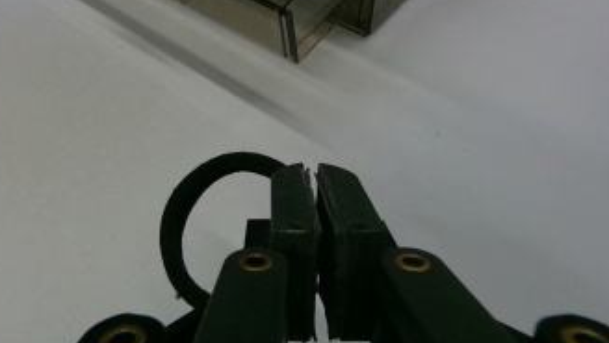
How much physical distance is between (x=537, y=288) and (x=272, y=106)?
0.483 ft

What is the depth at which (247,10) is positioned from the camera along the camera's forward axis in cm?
17.8

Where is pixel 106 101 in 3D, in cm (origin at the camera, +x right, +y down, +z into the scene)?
(-11.5, -4.1, 22.5)

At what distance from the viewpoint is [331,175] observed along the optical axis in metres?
0.103

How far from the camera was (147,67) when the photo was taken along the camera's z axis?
237mm

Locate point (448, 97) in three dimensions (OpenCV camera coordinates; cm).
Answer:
(7.6, -3.9, 21.9)

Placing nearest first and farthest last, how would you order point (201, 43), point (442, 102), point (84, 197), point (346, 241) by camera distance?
point (346, 241) < point (84, 197) < point (442, 102) < point (201, 43)

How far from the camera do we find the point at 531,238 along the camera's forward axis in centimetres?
17.8

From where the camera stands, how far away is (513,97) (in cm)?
21.7

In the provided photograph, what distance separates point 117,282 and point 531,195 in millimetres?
189

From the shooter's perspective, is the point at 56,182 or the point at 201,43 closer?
the point at 56,182

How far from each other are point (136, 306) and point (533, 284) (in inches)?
6.46

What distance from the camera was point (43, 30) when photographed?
25.9 cm

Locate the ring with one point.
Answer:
(190, 217)

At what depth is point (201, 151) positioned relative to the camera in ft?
0.674

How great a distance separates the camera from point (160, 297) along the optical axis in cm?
16.8

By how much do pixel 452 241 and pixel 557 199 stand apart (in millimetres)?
53

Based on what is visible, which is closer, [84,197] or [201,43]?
[84,197]
